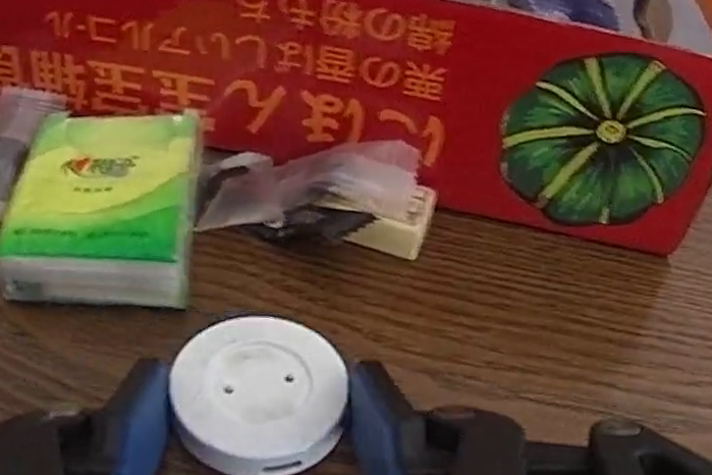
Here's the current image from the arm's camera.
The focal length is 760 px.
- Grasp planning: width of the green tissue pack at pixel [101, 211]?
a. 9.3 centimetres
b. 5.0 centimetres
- b.
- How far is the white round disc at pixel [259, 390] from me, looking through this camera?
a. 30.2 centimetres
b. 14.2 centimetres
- b.
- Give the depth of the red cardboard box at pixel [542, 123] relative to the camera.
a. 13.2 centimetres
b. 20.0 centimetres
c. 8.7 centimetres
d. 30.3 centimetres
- b.
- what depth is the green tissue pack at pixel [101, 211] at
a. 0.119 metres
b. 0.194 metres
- b.
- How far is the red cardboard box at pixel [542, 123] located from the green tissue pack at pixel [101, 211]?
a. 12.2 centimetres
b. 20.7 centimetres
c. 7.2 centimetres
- a.
